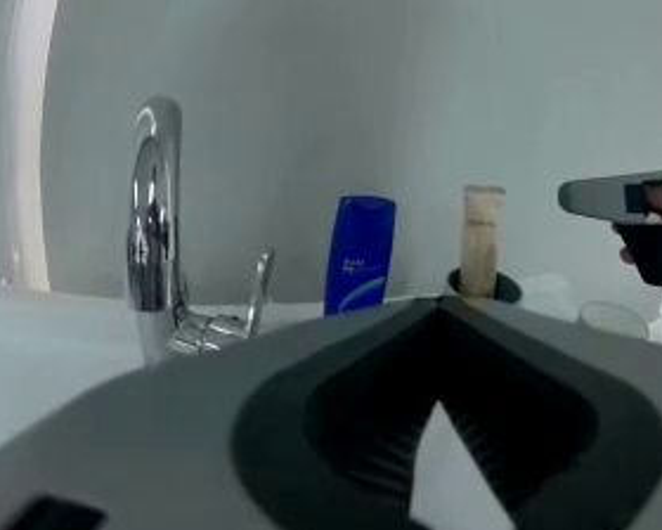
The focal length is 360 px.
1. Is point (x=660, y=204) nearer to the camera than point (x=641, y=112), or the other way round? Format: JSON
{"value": "point (x=660, y=204)"}
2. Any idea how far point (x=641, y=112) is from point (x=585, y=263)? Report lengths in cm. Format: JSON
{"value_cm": 36.5}
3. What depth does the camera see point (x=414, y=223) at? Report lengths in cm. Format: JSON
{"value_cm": 54.2}
